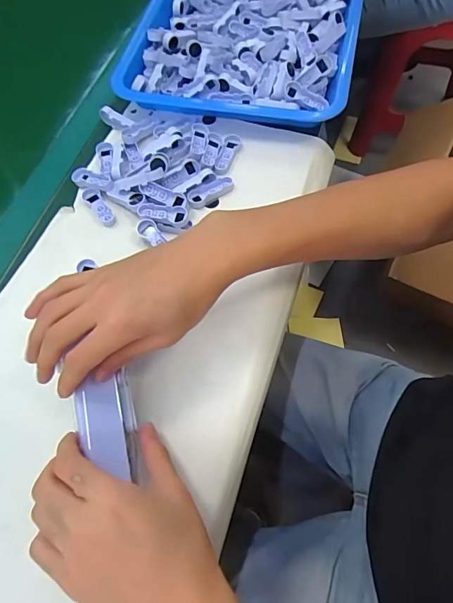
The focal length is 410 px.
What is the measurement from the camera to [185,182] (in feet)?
1.36

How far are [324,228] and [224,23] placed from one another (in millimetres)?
366

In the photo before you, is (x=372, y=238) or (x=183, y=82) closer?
(x=372, y=238)

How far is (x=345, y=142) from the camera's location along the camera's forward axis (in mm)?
1400

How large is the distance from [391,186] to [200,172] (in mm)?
183

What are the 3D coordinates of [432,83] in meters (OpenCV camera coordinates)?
(0.761, -0.805, 1.517)

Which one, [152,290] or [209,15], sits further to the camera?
[209,15]

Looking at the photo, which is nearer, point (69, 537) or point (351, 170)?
point (69, 537)

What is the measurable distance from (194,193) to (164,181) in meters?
0.03

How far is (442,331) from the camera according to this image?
1.04 metres

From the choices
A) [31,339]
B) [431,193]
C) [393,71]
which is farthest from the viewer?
[393,71]

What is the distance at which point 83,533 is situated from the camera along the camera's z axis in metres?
0.23

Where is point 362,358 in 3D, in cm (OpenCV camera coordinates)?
(18.1, 7.5, 54.5)

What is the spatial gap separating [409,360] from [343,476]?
2.194 feet

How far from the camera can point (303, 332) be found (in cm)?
112.4

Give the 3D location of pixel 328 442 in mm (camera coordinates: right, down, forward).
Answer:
(126, 175, 509)

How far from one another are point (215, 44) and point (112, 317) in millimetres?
403

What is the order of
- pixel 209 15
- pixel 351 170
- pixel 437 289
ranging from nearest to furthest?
1. pixel 209 15
2. pixel 437 289
3. pixel 351 170

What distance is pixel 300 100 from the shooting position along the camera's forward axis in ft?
1.42

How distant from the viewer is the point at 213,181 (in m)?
0.42

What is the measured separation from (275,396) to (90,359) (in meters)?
0.32

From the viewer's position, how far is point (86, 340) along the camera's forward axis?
0.27 metres

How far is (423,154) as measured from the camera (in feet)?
3.45
